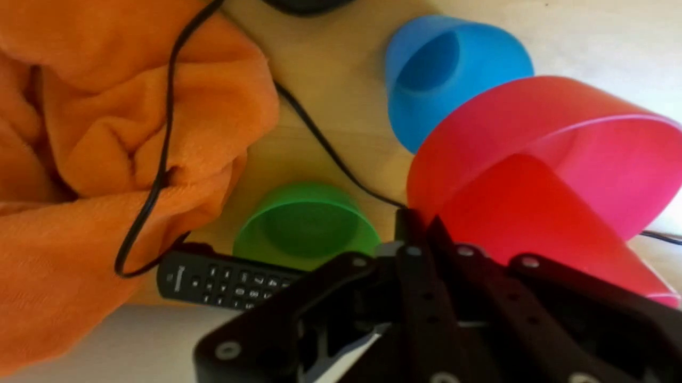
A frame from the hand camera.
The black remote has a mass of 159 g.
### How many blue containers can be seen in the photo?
There is one blue container.

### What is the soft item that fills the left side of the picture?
An orange cloth or towel

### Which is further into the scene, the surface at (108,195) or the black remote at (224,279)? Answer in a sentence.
For the surface at (108,195) versus the black remote at (224,279), the deeper object is the black remote at (224,279).

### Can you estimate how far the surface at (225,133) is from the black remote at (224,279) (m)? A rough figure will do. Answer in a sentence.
The distance of the black remote at (224,279) from the surface at (225,133) is about 0.11 m.

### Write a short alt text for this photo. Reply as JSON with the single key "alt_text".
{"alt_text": "A black gripper over a table with colourful cups and bowls, a remote control, a black cable and an orange cloth"}

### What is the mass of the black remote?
The black remote has a mass of 159 g.

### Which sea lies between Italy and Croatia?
The Adriatic Sea

